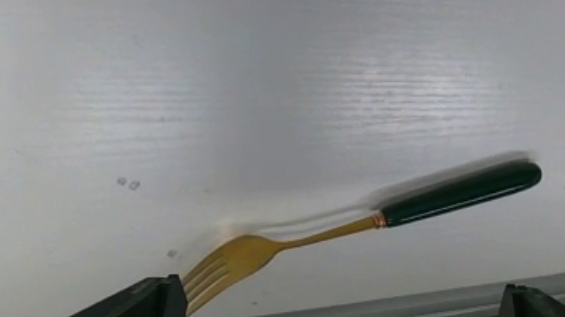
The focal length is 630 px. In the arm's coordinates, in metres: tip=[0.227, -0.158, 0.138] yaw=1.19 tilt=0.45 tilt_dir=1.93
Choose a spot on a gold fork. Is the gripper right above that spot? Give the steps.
Gold fork: pixel (248, 252)
Where the gripper would land: (244, 100)
Offset right in the picture ~ -0.006 m
Offset up in the picture ~ -0.070 m
Picture right, in the arm's axes = (cos(yaw), sin(yaw)) = (cos(1.19), sin(1.19)) = (0.372, 0.928)
Picture up, in the arm's axes = (-sin(yaw), cos(yaw)) = (-0.928, 0.372)
Move = offset right * picture right + offset up * picture up = -0.006 * (0.372, 0.928) + (-0.070) * (-0.928, 0.372) = (0.063, -0.032) m
Goal = tip + move = (0.227, -0.158) + (0.063, -0.032) = (0.290, -0.190) m
Length of the move = sqrt(0.063**2 + (-0.032)**2) = 0.071 m
Lined up (within 0.02 m)? 0.071 >= 0.02, so no
